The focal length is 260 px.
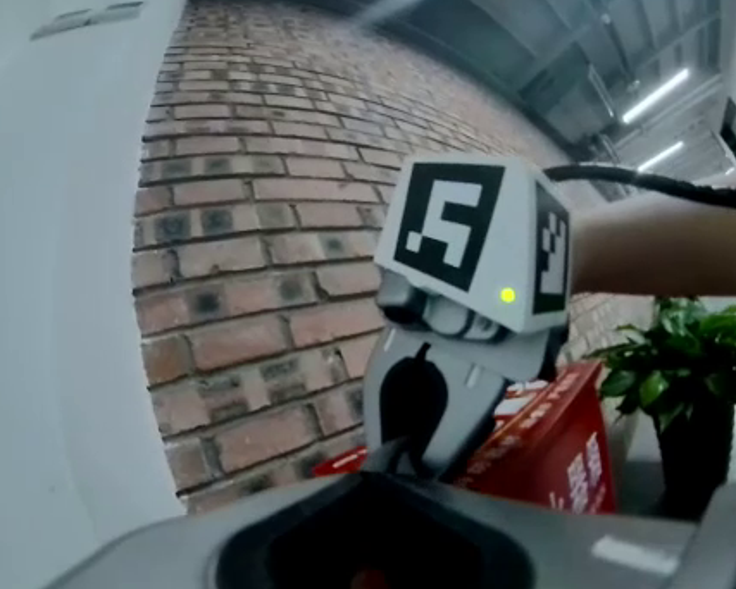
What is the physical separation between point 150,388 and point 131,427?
60 mm

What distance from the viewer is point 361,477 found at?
89 millimetres

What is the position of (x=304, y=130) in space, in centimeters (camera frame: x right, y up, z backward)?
(-12.8, 35.3, -51.5)

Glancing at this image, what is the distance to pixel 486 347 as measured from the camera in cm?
12.1

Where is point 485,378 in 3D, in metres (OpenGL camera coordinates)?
(0.058, -0.039, -0.118)

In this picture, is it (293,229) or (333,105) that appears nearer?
(293,229)

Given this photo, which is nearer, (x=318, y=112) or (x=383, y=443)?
(x=383, y=443)

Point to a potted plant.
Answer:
[688,365]

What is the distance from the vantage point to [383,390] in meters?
0.157

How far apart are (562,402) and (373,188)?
0.477m

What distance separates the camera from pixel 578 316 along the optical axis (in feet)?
2.699

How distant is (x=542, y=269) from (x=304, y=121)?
610 mm

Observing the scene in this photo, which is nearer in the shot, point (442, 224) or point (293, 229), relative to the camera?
point (442, 224)

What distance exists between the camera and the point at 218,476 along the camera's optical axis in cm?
21.0

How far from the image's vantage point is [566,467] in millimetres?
186

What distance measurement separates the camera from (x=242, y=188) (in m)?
0.384

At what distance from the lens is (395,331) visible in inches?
6.51
